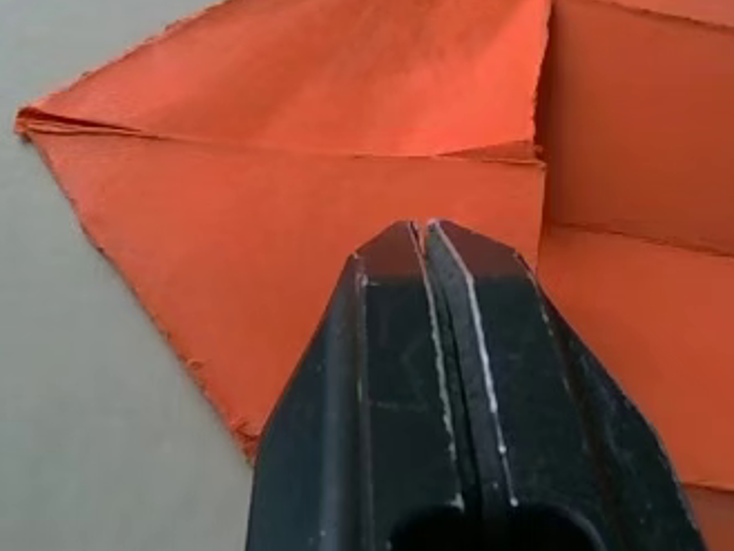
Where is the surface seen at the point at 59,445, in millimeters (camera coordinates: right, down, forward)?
(-35, 19, 101)

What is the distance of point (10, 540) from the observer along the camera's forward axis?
0.313 ft

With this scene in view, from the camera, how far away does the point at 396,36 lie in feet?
0.405

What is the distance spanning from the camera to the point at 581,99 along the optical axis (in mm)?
122

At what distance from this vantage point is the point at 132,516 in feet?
0.324

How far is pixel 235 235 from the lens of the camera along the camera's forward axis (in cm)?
10.8

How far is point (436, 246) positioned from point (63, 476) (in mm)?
50

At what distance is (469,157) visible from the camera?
0.374 feet

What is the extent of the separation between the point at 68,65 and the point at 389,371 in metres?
0.083

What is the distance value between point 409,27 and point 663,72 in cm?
3.7

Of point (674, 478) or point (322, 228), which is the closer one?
point (674, 478)

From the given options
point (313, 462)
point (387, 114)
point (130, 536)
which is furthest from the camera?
point (387, 114)

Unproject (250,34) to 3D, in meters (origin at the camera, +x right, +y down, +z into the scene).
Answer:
(-0.017, -0.034, 0.123)

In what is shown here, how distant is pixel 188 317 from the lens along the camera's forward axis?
0.105m

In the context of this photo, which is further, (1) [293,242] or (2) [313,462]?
(1) [293,242]

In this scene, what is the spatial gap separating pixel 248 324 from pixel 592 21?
0.067 meters

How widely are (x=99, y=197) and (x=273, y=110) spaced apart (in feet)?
0.084

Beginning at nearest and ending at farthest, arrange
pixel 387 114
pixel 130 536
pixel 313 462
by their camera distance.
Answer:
pixel 313 462, pixel 130 536, pixel 387 114

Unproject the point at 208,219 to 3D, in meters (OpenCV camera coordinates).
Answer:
(-0.020, -0.007, 0.109)

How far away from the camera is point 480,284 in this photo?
0.073 meters

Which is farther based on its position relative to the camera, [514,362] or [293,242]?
[293,242]

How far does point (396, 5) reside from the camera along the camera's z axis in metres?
0.125
